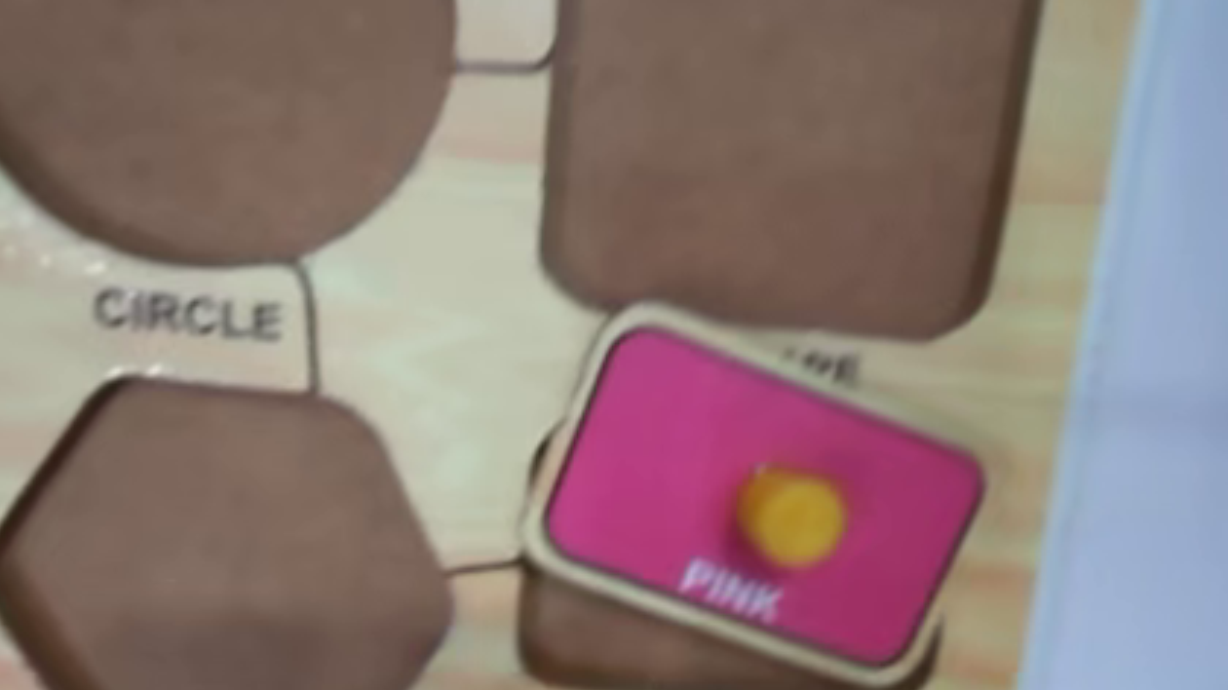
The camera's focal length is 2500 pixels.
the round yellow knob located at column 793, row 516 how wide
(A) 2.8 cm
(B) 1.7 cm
B
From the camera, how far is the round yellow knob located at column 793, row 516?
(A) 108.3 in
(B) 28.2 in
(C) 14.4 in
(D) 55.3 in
C
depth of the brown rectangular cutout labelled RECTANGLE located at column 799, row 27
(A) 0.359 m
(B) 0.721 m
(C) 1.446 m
A
